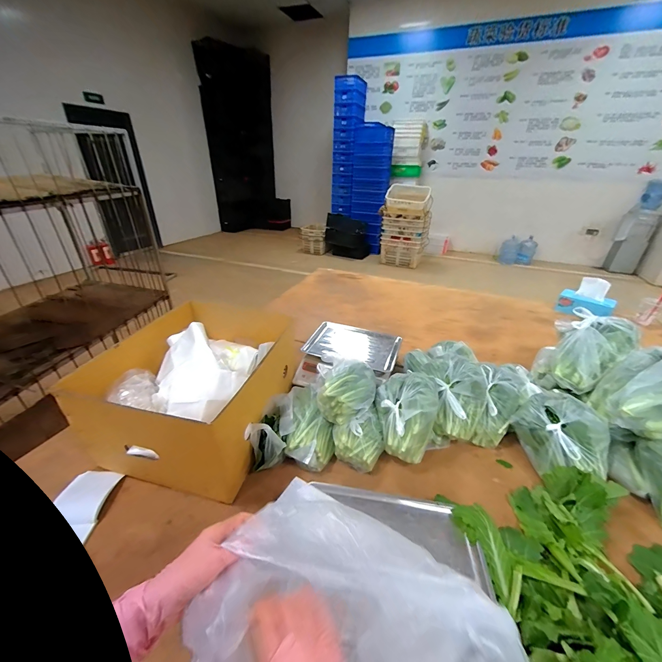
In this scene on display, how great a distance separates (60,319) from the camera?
5.365 ft

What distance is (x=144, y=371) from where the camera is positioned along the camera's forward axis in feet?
2.70

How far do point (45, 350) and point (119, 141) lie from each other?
113.0cm

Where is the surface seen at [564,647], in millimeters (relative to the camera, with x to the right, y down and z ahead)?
(347, 470, 437)

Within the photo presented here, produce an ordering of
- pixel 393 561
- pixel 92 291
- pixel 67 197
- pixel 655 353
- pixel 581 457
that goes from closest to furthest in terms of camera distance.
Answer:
pixel 393 561 → pixel 581 457 → pixel 655 353 → pixel 67 197 → pixel 92 291

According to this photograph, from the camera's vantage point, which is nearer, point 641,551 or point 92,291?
point 641,551

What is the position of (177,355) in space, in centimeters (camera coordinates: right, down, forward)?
(-44.7, 7.1, 85.4)

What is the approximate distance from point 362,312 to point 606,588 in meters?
1.31

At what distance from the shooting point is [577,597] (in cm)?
52.6

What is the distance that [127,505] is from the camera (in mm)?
689

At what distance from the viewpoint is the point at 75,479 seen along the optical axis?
71.9cm

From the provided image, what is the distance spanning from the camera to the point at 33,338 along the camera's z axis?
1.46 metres

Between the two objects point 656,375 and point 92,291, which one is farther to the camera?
point 92,291

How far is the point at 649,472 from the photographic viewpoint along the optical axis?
71.2cm

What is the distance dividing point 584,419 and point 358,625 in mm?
735

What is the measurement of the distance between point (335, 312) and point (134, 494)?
44.66 inches

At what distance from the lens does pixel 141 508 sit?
0.69 metres

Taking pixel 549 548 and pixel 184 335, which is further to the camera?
pixel 184 335

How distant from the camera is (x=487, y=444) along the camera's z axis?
0.86 metres

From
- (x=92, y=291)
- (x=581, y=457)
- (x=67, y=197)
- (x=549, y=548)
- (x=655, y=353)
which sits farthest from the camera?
(x=92, y=291)

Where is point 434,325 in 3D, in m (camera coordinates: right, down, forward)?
(0.528, -0.028, 1.504)

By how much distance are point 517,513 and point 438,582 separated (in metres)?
0.52

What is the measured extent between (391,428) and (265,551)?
20.27 inches
